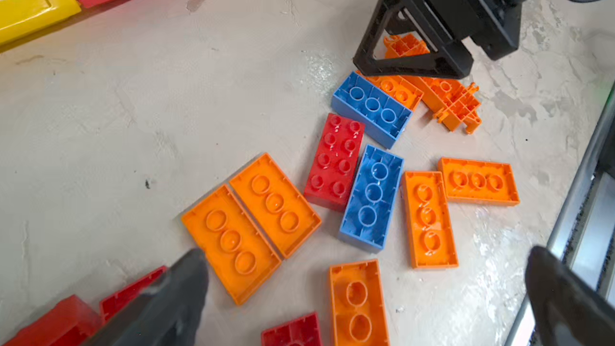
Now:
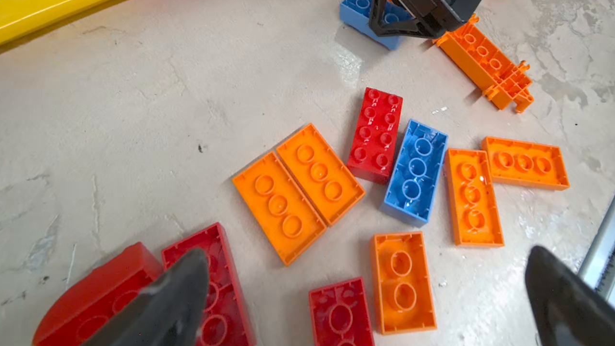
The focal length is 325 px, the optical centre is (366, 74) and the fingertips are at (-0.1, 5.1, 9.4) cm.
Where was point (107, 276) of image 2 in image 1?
[37, 335]
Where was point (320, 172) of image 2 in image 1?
[275, 203]
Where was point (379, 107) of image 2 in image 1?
[340, 133]
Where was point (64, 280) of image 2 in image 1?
out of view
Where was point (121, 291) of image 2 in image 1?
out of view
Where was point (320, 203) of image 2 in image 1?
[275, 235]
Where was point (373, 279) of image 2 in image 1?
[329, 312]
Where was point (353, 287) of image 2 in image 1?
[307, 323]
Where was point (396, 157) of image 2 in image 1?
[353, 183]
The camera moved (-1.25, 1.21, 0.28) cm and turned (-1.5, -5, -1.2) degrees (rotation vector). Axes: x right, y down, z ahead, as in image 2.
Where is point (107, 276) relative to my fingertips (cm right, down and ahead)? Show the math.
Match in image 1: (37, 335)
Lens distortion: small, but non-square pixels can throw off triangulation
Depth ≈ 16.6 cm
Right of the camera ≈ -13.3 cm
Down from the camera ≈ 9.7 cm
Offset = (right, down, depth) - fingertips = (-13.3, 9.7, 16.6) - (-0.1, 5.1, 9.4) = (-13.2, 4.6, 7.2) cm
Between the fingers? no
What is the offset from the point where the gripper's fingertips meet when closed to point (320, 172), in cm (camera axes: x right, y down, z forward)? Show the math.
Match in image 1: (275, 203)
Lens distortion: small
Corrected for the turn = (275, 203) rotated by (1.5, 5, 1.2) degrees = (303, 189)
Parallax in x = 303 - 320 = -17 px
Pixels from centre = 303 - 366 = -63 px
Depth = (focal length × move right - pixels from centre × move ahead) / parallax = (325 × (-1.25) - (-63) × 0.28) / (-17) = (-406.25 - (-17.64)) / (-17) = -388.61 / (-17) = 22.9 cm
Right of the camera ≈ -3.2 cm
Down from the camera ≈ 6.4 cm
Offset = (right, down, depth) - fingertips = (-3.2, 6.4, 22.9) - (-0.1, 5.1, 9.4) = (-3.1, 1.3, 13.5) cm
Between the fingers? no
